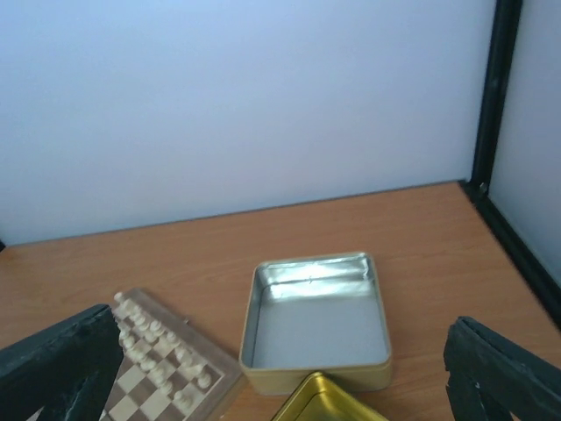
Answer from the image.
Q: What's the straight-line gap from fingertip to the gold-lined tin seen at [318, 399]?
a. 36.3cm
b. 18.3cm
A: a
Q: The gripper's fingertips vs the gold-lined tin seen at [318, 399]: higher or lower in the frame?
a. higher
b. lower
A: a
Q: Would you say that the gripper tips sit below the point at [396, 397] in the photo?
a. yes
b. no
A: b
